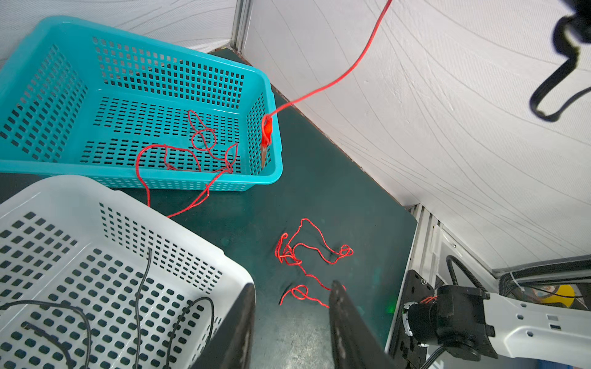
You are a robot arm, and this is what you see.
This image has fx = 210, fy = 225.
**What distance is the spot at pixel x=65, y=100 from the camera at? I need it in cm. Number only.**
32.3

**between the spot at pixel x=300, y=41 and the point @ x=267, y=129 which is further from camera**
spot at pixel x=300, y=41

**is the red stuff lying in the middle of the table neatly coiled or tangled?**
it's lying in a loose tangle.

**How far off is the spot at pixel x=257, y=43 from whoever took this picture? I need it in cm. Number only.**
63.5

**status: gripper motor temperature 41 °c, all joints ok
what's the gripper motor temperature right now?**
the gripper motor is at 41 °c.

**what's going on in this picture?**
a dark tabletop holds two plastic baskets and some tangled red cord, with black cables in one basket, gripper fingers at the bottom and part of a robot arm on the right.

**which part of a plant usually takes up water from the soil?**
the roots

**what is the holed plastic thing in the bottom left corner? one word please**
basket

